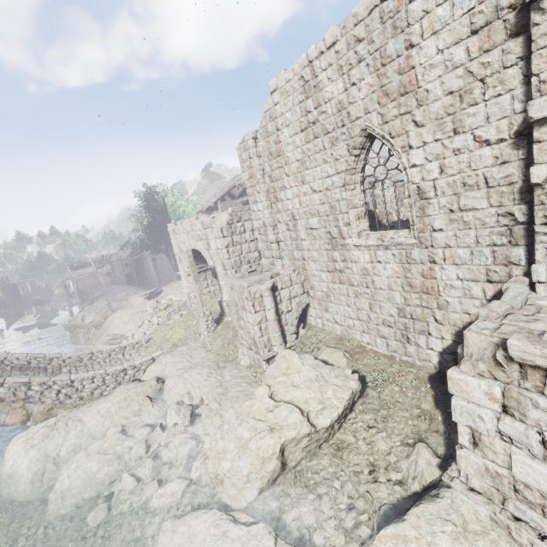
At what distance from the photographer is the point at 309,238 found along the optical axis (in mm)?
10547

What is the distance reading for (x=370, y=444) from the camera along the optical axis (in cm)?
678

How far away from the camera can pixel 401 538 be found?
4551 millimetres

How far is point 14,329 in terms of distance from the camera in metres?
47.8

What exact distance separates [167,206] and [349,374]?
1360 inches

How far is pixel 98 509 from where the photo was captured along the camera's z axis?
8.04 meters

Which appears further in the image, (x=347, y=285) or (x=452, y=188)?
(x=347, y=285)

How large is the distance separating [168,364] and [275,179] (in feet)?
33.6

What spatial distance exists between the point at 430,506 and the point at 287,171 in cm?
1003

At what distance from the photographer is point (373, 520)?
5.48 m

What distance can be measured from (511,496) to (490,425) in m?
1.20

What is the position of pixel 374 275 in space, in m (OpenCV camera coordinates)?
(3.20, 0.07, 8.65)

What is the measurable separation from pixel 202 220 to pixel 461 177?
13.4 metres

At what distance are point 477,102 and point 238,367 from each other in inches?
449

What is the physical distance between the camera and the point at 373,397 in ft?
25.9

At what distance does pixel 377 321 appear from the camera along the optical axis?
898 cm

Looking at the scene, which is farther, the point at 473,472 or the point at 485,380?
the point at 473,472

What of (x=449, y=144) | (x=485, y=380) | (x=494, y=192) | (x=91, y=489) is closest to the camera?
(x=485, y=380)

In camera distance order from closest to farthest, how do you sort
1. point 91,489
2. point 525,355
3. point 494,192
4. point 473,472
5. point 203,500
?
1. point 525,355
2. point 473,472
3. point 494,192
4. point 203,500
5. point 91,489

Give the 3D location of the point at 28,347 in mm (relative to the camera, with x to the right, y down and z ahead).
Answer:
(-31084, 9385, 34719)

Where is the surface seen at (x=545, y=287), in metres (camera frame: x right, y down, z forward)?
(5.14, 0.27, 5.17)

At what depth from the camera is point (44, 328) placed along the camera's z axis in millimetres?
45562

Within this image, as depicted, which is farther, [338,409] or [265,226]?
[265,226]
